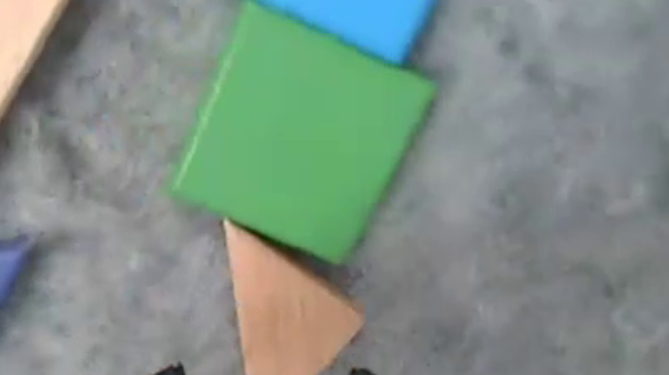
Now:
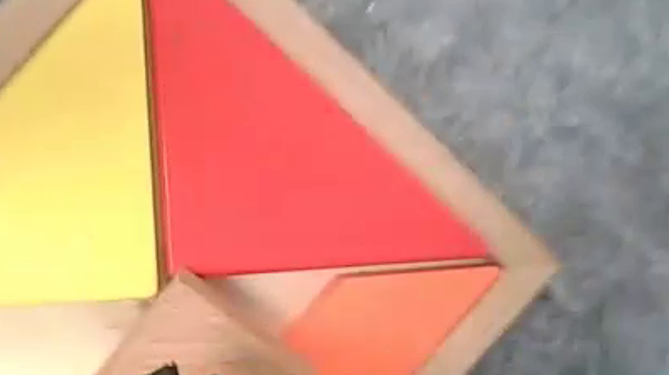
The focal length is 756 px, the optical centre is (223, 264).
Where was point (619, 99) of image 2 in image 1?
out of view
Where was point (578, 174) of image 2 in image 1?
out of view
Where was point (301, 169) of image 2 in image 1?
out of view
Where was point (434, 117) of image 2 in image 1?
out of view
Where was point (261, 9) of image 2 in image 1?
out of view
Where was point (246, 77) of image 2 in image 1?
out of view
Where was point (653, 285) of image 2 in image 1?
out of view
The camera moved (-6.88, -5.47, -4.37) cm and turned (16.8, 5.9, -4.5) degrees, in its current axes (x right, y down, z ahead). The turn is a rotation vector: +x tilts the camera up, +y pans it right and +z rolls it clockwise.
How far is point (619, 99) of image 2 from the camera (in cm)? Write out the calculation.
In image 1: out of view, so can't triangulate
Depth by eye ≈ 17.1 cm
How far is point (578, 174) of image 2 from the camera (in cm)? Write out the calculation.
In image 1: out of view, so can't triangulate
Depth by eye ≈ 17.2 cm
